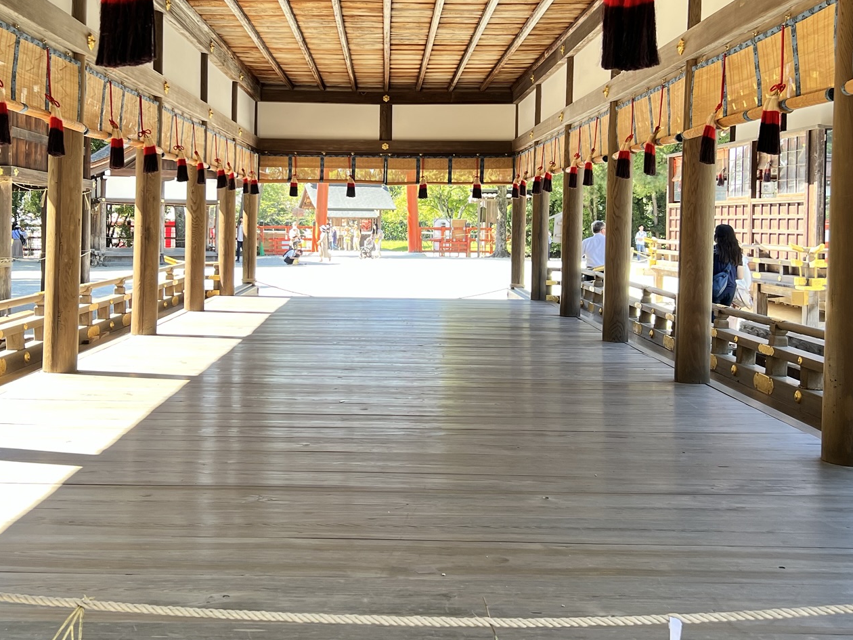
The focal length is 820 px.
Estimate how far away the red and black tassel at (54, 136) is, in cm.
631.6
